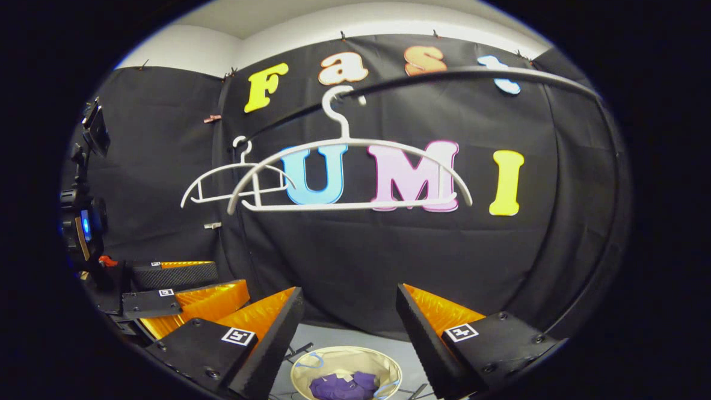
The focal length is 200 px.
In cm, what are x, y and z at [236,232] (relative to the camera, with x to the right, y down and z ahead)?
(-63.8, 19.6, 86.8)

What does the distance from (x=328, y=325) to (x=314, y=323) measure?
8.9 cm

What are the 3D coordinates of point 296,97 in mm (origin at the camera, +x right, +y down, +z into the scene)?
(-265, -545, 740)

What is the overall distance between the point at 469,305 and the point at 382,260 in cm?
49.5

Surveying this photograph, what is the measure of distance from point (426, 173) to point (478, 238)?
1.138 ft

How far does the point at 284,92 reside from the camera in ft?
2.441

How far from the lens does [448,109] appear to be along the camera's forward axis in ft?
2.124

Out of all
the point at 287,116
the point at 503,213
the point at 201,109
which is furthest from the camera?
the point at 201,109

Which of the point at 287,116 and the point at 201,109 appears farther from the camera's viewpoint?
the point at 201,109

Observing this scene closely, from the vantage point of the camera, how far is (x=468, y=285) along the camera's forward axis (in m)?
0.616

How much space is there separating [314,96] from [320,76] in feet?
0.442

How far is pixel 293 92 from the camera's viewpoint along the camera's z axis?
738 mm

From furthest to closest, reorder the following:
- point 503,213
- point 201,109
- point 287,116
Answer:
point 201,109
point 503,213
point 287,116

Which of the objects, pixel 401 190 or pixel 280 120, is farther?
pixel 401 190

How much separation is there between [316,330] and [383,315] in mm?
424

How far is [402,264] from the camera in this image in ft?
2.249

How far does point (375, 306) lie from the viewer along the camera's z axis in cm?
74.1

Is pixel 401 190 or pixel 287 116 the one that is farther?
pixel 401 190

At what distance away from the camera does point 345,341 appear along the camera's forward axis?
2.370 feet

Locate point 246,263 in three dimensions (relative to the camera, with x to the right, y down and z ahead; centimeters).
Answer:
(-60.7, 40.3, 89.6)

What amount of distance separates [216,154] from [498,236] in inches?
55.17

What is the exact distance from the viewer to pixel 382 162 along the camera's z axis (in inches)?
27.16

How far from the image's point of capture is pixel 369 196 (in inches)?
28.22
